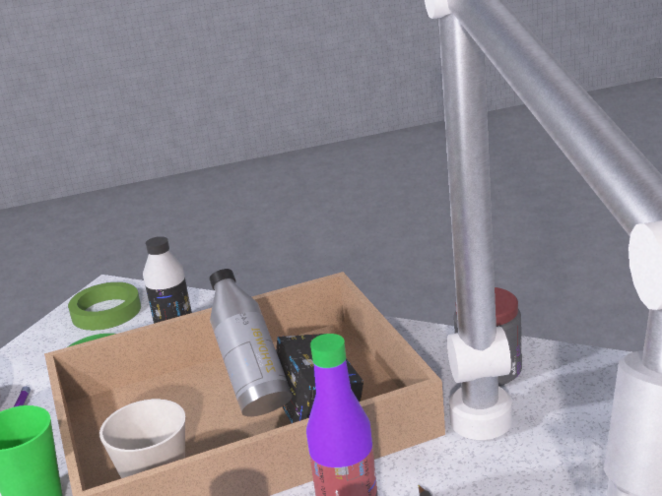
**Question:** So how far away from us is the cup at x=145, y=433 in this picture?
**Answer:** 1.055 m.

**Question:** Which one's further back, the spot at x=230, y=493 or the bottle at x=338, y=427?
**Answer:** The spot at x=230, y=493.

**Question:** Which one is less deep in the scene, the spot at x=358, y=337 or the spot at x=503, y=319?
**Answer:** The spot at x=503, y=319.

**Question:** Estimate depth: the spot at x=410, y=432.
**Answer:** 1.039 m.

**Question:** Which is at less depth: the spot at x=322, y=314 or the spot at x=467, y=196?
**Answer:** The spot at x=467, y=196.

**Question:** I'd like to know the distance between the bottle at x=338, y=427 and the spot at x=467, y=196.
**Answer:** 0.266 m.

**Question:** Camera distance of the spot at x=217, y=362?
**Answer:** 1.245 m.

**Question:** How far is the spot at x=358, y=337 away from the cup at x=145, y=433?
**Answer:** 0.331 m.

